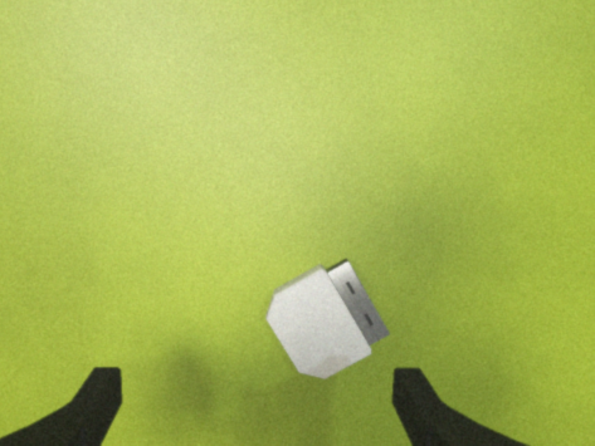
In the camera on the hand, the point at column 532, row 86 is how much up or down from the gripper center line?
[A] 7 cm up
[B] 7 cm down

A

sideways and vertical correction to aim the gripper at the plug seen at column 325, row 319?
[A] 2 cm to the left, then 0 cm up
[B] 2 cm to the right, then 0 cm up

B

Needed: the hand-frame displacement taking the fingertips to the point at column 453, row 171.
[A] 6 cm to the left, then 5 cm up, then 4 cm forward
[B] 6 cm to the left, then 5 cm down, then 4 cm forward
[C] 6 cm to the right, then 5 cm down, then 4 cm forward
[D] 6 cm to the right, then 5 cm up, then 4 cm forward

D

